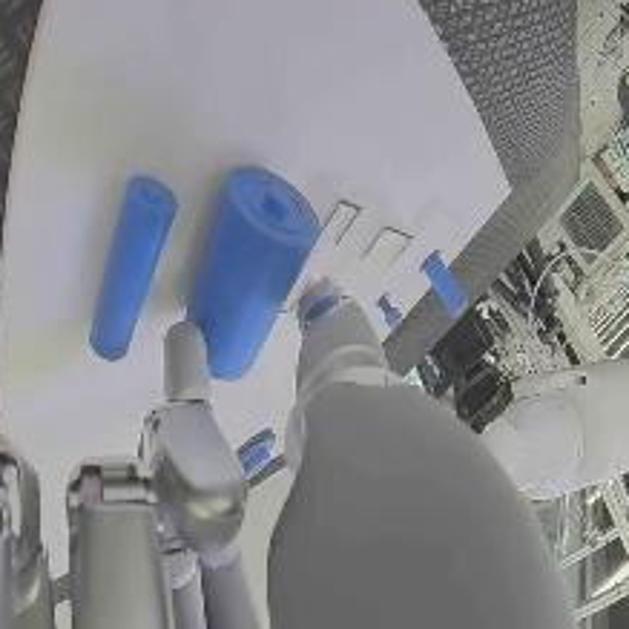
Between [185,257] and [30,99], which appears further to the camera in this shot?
[185,257]

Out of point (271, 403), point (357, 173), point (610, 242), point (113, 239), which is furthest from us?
point (610, 242)

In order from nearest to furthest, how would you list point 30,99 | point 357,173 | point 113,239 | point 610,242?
1. point 30,99
2. point 113,239
3. point 357,173
4. point 610,242

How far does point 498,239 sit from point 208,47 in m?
0.465

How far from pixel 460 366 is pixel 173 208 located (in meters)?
1.923

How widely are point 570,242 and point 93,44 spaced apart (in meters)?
2.854

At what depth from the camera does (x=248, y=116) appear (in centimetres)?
11.3

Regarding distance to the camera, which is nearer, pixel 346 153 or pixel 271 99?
pixel 271 99

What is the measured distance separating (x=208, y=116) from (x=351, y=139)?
66mm

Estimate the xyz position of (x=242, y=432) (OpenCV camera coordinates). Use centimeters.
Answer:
(-6.2, 8.1, 32.1)

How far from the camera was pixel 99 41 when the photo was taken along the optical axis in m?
0.071

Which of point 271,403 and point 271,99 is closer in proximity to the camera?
point 271,99

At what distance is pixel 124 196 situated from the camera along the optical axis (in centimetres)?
9.2

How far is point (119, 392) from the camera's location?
0.156 meters

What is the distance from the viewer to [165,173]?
106 millimetres

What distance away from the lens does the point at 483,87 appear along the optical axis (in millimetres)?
195

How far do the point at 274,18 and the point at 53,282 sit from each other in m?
0.086

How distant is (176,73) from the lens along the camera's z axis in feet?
0.292

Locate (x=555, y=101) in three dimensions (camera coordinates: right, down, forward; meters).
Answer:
(0.198, -0.150, 0.280)

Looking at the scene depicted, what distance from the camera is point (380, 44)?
5.00 inches

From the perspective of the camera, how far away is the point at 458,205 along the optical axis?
286 mm

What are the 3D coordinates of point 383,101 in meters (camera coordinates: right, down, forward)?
(0.028, -0.068, 0.149)
